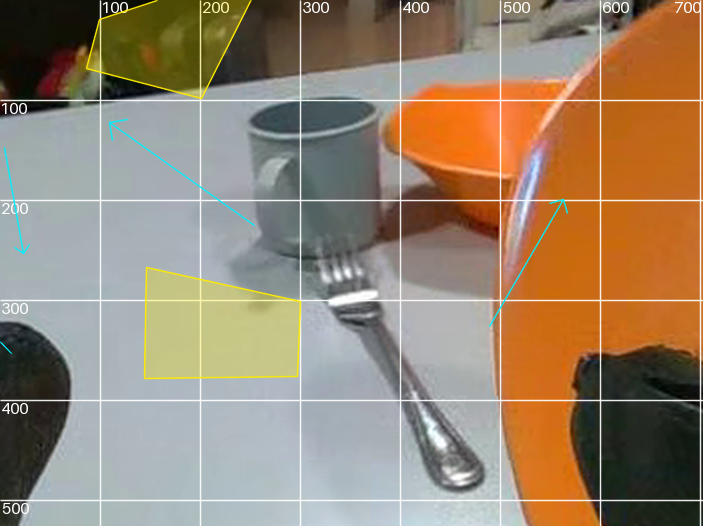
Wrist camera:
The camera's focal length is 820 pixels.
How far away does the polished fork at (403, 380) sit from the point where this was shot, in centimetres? 36.8
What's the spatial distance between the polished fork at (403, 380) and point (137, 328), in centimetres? 15.6
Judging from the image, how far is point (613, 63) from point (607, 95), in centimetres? 0.7
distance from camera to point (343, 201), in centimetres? 46.9
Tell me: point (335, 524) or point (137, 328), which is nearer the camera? point (335, 524)
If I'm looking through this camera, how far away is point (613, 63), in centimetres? 18.6
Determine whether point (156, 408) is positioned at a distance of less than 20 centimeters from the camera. no
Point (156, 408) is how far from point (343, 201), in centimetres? 16.5
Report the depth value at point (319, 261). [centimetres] 47.3
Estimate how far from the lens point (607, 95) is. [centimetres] 18.6
